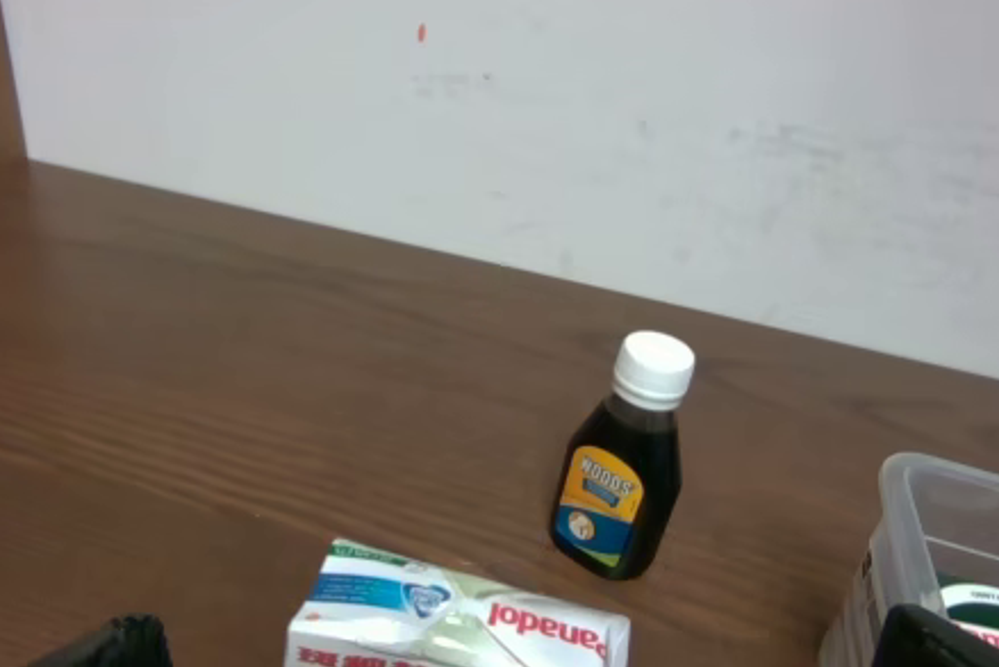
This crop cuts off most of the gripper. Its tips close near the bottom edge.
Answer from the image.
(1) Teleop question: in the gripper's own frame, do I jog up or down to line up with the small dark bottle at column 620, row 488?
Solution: Down.
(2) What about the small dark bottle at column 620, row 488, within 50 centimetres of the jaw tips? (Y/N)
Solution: Y.
